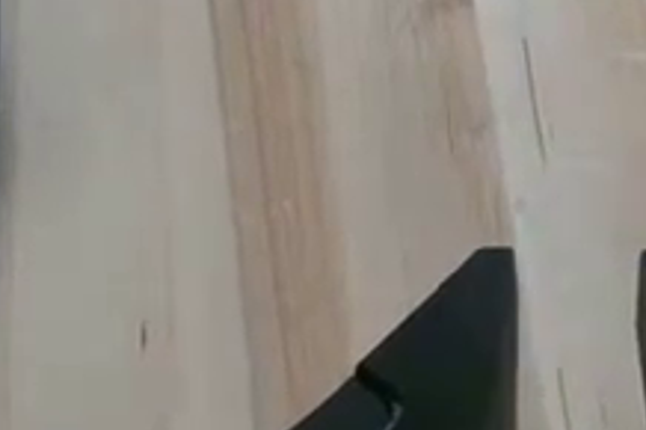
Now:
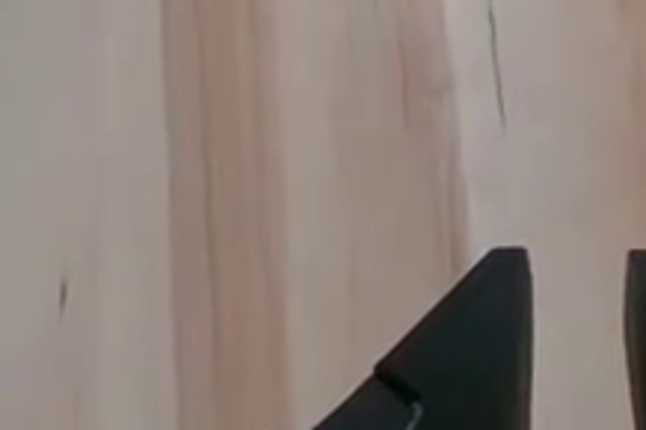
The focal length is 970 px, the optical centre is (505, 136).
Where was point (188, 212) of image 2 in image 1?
[253, 254]
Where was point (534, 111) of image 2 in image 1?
[572, 141]
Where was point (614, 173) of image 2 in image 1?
out of view
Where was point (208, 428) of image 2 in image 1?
out of view
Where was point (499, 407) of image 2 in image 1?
on the gripper
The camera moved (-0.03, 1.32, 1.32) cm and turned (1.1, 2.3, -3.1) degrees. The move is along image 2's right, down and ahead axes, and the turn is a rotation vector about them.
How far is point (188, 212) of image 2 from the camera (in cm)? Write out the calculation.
Same point in image 1: (253, 254)
Lens distortion: small
With the camera's turn undone = (253, 254) rotated by (-1.1, -2.3, 3.1) degrees = (204, 259)
Parallax in y = 259 - 212 = 47 px
Pixels from centre = 259 - 136 = 123 px
Depth = (focal length * move down - pixels from centre * move ahead) / parallax = (970 * 1.32 - 123 * 1.32) / 47 = (1280.4 - 162.36) / 47 = 1118.04 / 47 = 23.8 cm
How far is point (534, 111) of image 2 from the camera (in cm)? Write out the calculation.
Same point in image 1: (572, 141)
Lens distortion: small
With the camera's turn undone = (572, 141) rotated by (-1.1, -2.3, 3.1) degrees = (532, 162)
Parallax in y = 162 - 111 = 51 px
Pixels from centre = 162 - 136 = 26 px
Depth = (focal length * move down - pixels from centre * move ahead) / parallax = (970 * 1.32 - 26 * 1.32) / 51 = (1280.4 - 34.32) / 51 = 1246.08 / 51 = 24.4 cm
